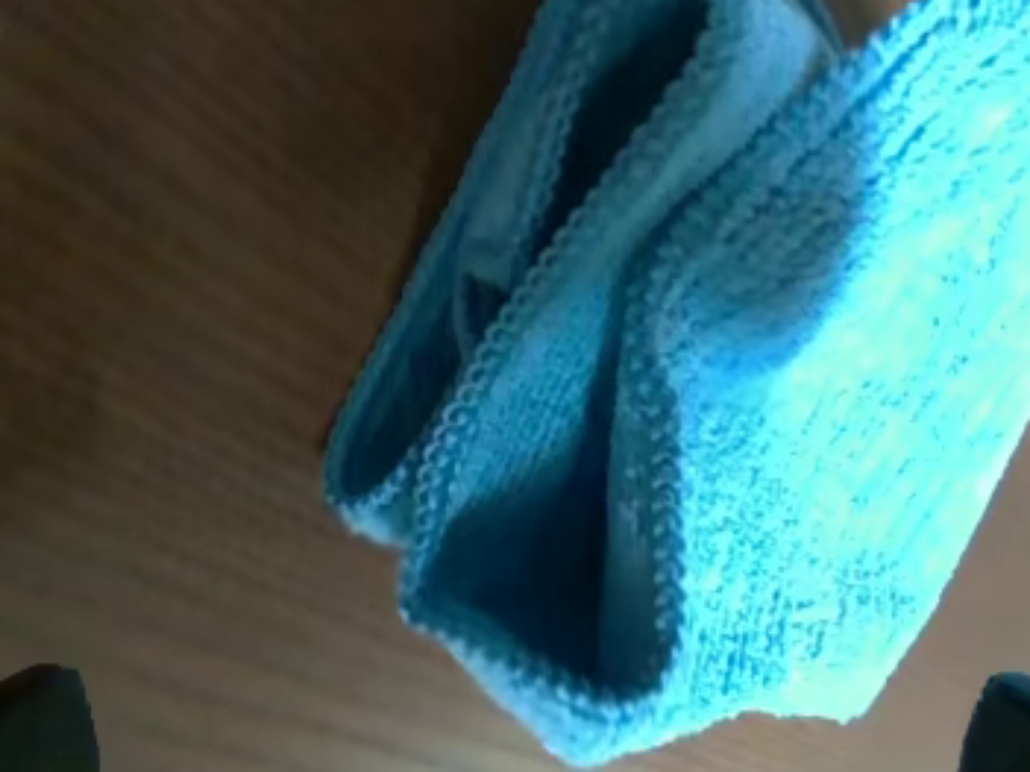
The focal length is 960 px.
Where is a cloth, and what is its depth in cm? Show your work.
Location: (749, 353)
Endpoints: (528, 730), (873, 36)
Span in pixels = sqrt((873 - 528)**2 + (730 - 36)**2) = 775 px
Actual span ~ 10.1 cm
Distance from the camera = focal length * actual span / span in pixels = 960 * 10.1 / 775 = 12.5 cm
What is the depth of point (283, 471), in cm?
14.1
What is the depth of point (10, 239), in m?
0.109
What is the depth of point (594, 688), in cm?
13.1
